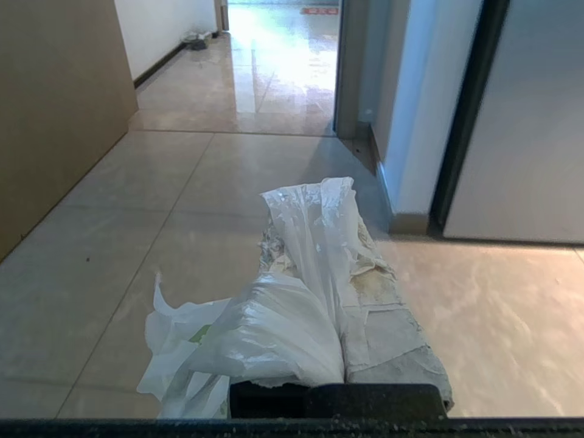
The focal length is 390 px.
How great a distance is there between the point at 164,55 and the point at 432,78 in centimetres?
226.6

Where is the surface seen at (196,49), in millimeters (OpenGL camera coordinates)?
(-743, 1303, -3012)

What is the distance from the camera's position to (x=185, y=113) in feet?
6.517

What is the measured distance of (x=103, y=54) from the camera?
157.2 cm

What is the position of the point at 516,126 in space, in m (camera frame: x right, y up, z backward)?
(0.547, 0.226, -0.972)

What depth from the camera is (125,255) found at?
1126 mm

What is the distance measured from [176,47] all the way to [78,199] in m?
1.953

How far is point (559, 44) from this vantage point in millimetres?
865

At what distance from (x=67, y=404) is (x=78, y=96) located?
1.097m

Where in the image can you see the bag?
[261,340]

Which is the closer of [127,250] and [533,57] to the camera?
[533,57]

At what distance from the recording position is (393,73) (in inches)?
51.41

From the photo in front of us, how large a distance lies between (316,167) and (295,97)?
0.777 m

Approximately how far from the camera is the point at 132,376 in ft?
2.688

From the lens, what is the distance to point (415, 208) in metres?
1.176

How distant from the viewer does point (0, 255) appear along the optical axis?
108.4 centimetres

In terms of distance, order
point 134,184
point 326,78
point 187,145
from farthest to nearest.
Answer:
1. point 326,78
2. point 187,145
3. point 134,184

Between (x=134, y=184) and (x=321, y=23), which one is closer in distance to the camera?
(x=134, y=184)
